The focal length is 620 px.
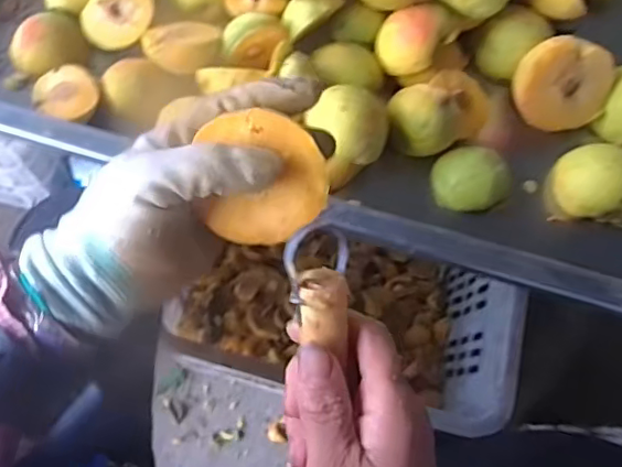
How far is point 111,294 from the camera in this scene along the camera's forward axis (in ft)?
0.932

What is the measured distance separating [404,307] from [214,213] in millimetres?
551

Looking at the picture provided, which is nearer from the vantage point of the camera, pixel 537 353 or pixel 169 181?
pixel 169 181

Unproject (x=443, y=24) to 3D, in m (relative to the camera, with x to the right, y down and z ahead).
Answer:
(0.102, -0.166, 0.510)

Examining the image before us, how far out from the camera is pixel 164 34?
19.56 inches

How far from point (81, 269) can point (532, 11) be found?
0.464 m

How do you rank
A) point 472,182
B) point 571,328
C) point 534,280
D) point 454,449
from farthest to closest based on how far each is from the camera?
point 571,328 > point 454,449 > point 472,182 > point 534,280

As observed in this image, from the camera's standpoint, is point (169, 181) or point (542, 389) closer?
point (169, 181)

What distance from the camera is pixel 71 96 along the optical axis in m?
0.473

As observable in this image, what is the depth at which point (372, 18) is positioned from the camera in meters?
0.541

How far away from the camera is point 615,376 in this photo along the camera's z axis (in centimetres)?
105.9

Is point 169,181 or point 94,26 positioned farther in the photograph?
point 94,26

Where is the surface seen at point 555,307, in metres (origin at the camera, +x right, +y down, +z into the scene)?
(0.318, 0.097, 0.903)

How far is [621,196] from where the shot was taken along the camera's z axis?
1.647 ft

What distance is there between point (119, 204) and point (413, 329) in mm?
589

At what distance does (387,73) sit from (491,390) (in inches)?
12.61

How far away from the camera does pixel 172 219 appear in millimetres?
276

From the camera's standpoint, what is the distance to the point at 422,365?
0.757 m

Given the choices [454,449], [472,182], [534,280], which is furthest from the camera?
[454,449]

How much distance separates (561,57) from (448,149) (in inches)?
4.36

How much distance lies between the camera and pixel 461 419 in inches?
24.97

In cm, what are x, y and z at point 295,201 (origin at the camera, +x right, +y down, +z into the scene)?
(-0.9, -1.6, 29.3)

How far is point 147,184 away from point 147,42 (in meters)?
0.279
